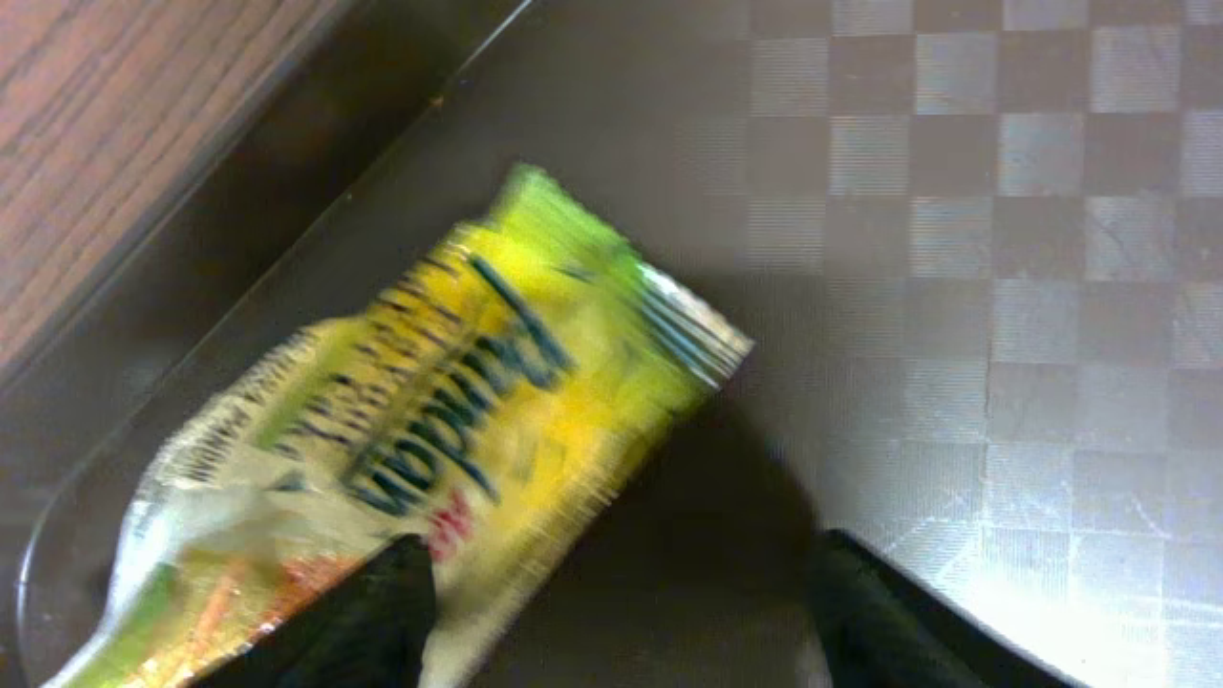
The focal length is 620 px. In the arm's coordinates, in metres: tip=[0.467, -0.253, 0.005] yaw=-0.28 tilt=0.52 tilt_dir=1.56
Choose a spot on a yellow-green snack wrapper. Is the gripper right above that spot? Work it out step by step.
Yellow-green snack wrapper: pixel (451, 417)
Spot straight below the gripper: (616, 551)
Offset right in the image ~ -0.024 m
Offset up in the image ~ 0.022 m
Image right, in the arm's axes = (cos(yaw), sin(yaw)) = (cos(-0.28), sin(-0.28)) = (0.961, -0.276)
Image up, in the arm's axes = (-sin(yaw), cos(yaw)) = (0.276, 0.961)
Move = offset right * image right + offset up * image up = -0.024 * (0.961, -0.276) + 0.022 * (0.276, 0.961) = (-0.017, 0.028) m
Goal = tip + move = (0.467, -0.253) + (-0.017, 0.028) = (0.450, -0.225) m
Distance to move = sqrt((-0.017)**2 + 0.028**2) = 0.033 m
Lined up (within 0.02 m)? 0.033 >= 0.02, so no
